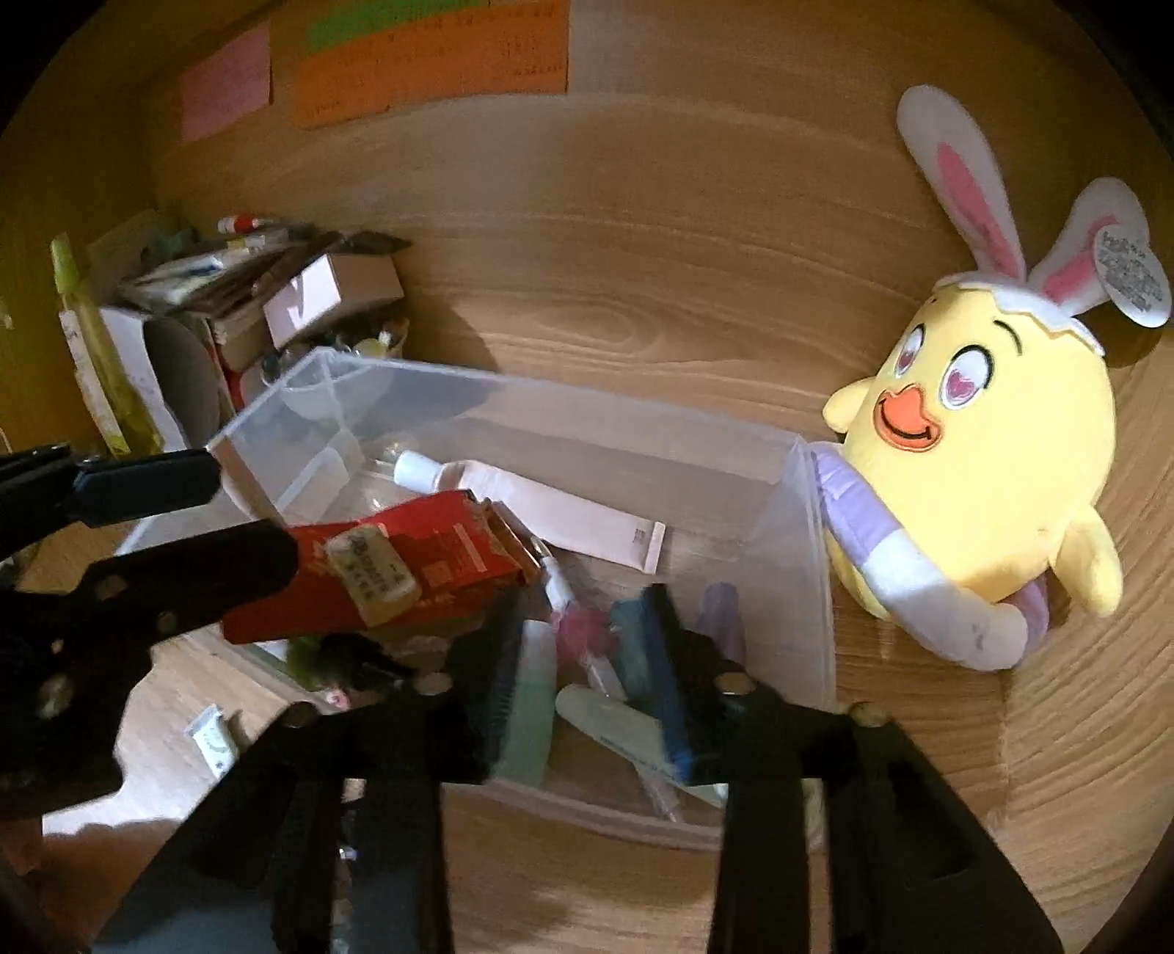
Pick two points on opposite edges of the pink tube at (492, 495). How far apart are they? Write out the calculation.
Physical size ≈ 14.7 cm
Opposite edges: (395, 463), (660, 552)
Apparent size = √((660 - 395)² + (552 - 463)²) = 280 px
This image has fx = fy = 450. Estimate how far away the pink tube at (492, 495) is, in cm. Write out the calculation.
Depth = focal length × physical size / apparent size = 450 × 14.7 / 280 = 23.6 cm
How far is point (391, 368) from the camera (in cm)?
21.0
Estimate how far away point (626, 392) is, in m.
0.307
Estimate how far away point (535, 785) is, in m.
0.138
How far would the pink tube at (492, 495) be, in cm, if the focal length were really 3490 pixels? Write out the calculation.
Depth = focal length × physical size / apparent size = 3490 × 14.7 / 280 = 183.2 cm
